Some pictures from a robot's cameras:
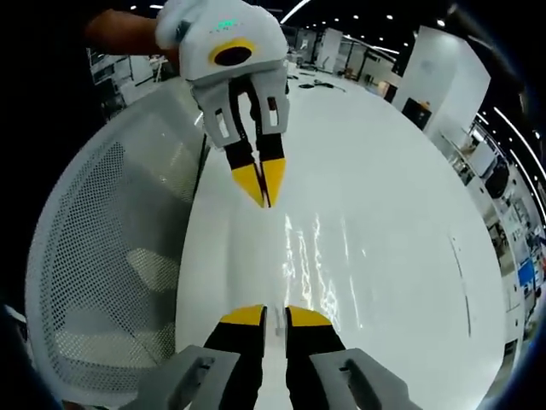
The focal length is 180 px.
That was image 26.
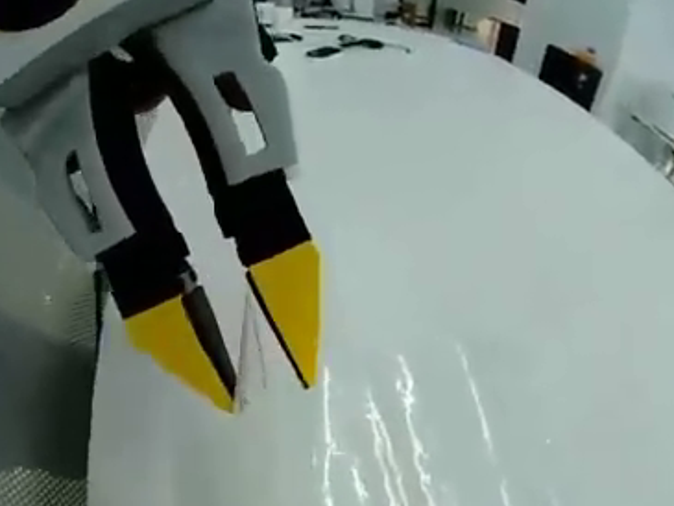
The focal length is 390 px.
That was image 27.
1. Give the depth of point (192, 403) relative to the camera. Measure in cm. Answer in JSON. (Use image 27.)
{"result_cm": 18.5}
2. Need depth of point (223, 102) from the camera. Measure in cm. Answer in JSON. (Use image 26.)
{"result_cm": 12.5}
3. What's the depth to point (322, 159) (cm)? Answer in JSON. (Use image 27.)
{"result_cm": 40.0}
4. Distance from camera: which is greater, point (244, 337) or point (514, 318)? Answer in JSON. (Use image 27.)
{"result": "point (514, 318)"}
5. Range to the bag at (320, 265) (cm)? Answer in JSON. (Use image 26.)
{"result_cm": 22.0}
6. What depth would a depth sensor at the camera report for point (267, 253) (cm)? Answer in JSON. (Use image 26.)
{"result_cm": 22.0}
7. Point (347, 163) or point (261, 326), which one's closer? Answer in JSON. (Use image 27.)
{"result": "point (261, 326)"}
